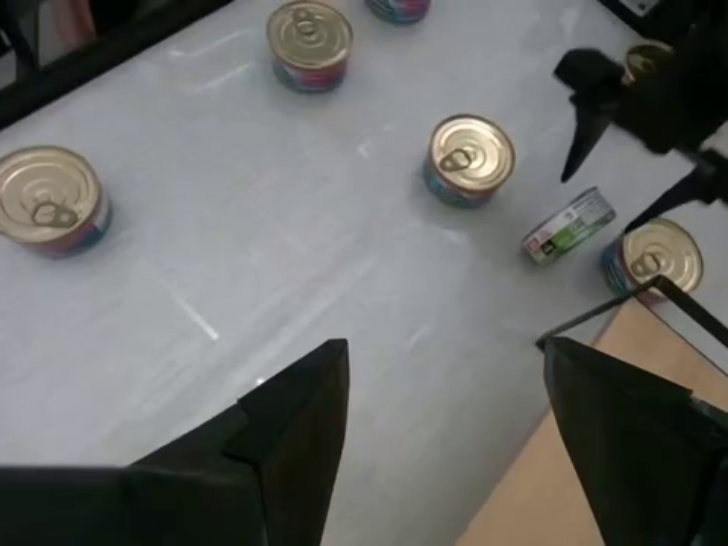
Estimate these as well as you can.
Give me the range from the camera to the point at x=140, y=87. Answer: 20.0 inches
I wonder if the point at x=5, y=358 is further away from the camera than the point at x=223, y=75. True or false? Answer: False
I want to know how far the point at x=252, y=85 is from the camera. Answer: 20.6 inches
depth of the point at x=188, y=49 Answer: 20.8 inches
